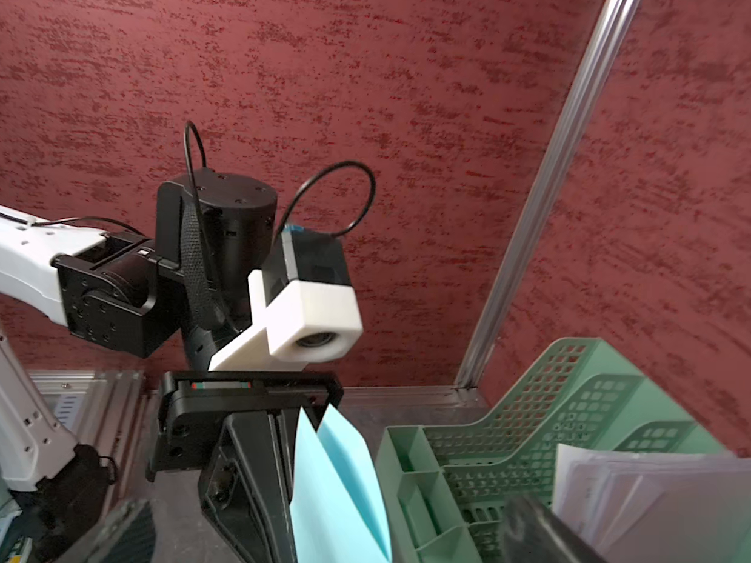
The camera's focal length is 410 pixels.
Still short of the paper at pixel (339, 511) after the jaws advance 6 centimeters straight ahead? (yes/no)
No.
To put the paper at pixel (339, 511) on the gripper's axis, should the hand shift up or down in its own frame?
Down.
